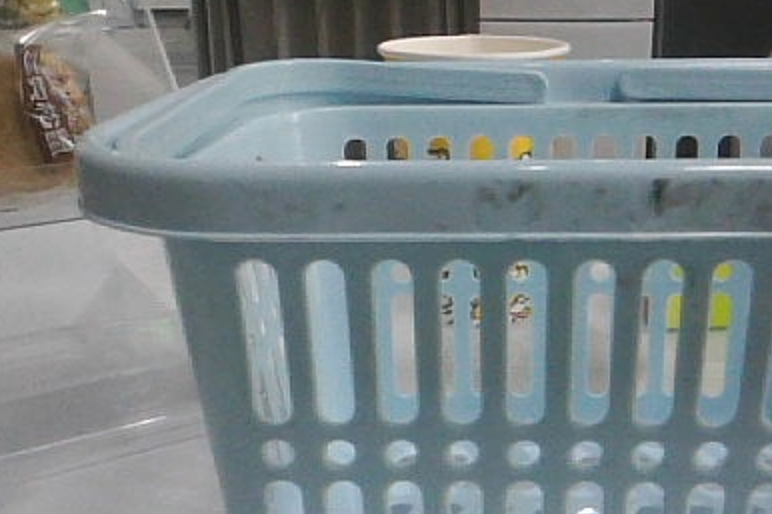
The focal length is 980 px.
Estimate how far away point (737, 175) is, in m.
0.243
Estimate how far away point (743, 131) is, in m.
0.449
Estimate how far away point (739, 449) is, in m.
0.299
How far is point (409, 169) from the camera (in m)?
0.245
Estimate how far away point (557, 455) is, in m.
0.303
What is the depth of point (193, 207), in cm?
25.0
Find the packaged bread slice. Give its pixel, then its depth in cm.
(9, 95), 53.2 cm
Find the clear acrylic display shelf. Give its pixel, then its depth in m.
(23, 353), 0.616 m
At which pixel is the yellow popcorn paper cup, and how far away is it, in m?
(467, 47), 0.681 m
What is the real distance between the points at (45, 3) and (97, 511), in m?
0.318
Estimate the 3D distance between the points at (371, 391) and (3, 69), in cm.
37.0
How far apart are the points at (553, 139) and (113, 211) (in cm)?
23.9
